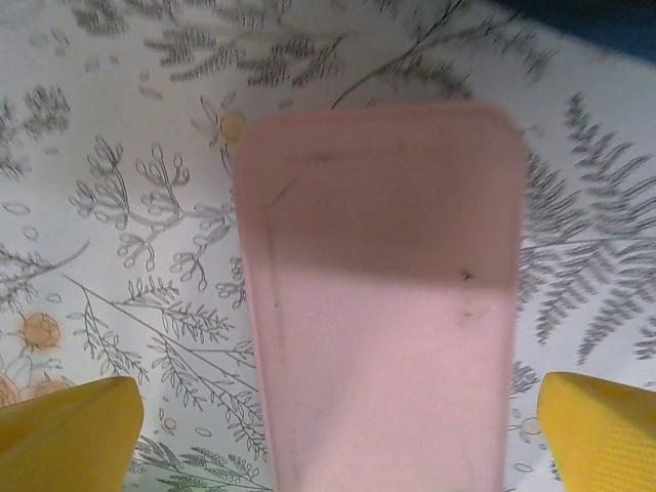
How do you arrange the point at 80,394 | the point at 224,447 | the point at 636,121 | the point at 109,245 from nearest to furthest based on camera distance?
the point at 80,394
the point at 636,121
the point at 109,245
the point at 224,447

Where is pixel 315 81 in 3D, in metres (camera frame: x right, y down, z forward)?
(-0.006, -0.058, 0.140)

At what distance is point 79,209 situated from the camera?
16.4 centimetres

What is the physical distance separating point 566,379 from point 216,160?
131 mm

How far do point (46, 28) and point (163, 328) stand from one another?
0.124m

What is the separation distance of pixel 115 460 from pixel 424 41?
0.147 m

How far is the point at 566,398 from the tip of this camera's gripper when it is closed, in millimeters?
49

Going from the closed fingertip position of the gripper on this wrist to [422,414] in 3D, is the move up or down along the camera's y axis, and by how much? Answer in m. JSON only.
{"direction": "down", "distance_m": 0.024}

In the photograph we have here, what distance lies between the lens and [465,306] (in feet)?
0.417

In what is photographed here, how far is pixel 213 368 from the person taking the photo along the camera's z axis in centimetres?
17.9

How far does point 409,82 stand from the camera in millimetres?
137

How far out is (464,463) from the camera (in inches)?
5.67

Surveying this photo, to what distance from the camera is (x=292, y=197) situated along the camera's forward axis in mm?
123

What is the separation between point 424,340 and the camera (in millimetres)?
131

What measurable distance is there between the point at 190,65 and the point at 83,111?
4.7cm

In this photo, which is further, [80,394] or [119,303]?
[119,303]

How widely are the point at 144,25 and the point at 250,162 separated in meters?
0.070

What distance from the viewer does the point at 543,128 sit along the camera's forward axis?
136 millimetres

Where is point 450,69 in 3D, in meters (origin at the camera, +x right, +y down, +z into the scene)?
(0.040, -0.060, 0.134)

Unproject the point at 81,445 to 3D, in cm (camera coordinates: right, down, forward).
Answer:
(-4.7, 3.8, 7.5)

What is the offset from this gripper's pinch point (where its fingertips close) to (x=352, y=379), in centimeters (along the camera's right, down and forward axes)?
(0.5, 1.2, 4.4)

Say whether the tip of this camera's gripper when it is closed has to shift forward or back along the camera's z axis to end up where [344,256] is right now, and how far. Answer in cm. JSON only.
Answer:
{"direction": "forward", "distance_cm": 3.2}

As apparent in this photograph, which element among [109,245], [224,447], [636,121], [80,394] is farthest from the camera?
[224,447]

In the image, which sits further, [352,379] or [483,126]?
[352,379]

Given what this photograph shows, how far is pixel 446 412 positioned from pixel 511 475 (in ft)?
0.237

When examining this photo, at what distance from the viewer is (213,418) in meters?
0.187

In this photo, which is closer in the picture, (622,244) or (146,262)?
(622,244)
